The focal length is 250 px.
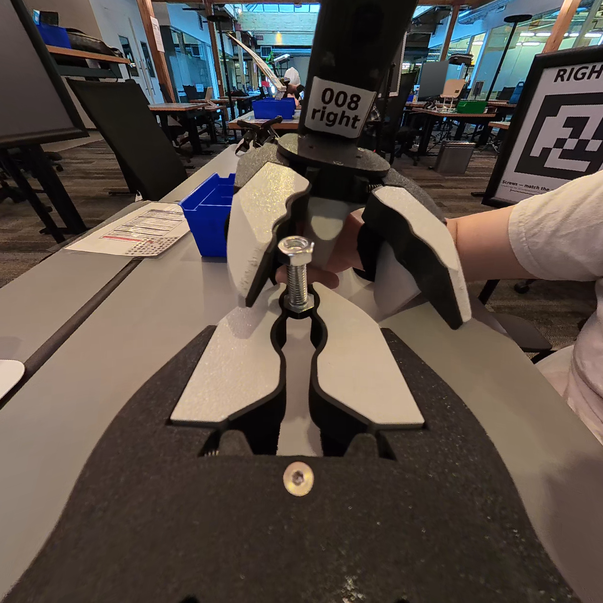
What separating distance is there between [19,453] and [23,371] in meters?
0.103

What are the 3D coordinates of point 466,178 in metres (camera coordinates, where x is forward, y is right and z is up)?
(3.582, 2.332, 1.736)

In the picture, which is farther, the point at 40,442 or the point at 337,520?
the point at 40,442

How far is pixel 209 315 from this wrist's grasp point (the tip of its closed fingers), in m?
0.254

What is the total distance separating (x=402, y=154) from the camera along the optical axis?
4.804m

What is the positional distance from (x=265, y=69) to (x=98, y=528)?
249.1 cm

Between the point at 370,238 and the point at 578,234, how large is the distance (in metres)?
0.273

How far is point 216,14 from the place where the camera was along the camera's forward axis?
4.645 meters

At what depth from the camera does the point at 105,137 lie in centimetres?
89.7

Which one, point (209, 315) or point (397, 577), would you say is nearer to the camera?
point (397, 577)

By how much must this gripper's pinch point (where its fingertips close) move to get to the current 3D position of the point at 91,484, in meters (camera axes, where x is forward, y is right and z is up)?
(-0.093, -0.041, -0.045)

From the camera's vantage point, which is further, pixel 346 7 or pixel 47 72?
pixel 47 72

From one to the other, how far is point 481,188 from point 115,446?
168.00 inches

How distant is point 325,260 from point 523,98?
0.765 metres

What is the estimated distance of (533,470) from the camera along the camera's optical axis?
218 millimetres

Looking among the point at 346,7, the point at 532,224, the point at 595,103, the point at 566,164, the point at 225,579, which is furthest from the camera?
the point at 566,164

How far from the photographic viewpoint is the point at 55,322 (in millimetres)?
344

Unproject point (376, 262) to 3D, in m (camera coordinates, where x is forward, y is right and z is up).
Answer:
(0.158, 0.047, 0.025)

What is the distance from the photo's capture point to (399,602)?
0.037 metres

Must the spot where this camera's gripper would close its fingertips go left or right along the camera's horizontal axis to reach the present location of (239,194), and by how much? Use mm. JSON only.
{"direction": "left", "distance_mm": 26}

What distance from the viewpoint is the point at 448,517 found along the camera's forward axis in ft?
0.147

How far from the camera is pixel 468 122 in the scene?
3720 mm

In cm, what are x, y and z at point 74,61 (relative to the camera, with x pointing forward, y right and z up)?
(184.7, -165.4, 175.5)

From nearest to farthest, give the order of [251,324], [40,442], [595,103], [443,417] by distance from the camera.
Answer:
[443,417]
[251,324]
[40,442]
[595,103]

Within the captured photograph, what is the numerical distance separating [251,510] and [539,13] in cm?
816.8

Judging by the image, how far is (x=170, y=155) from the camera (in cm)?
124.5

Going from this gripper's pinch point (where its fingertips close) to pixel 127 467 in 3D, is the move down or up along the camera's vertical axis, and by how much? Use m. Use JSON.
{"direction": "down", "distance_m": 0.043}
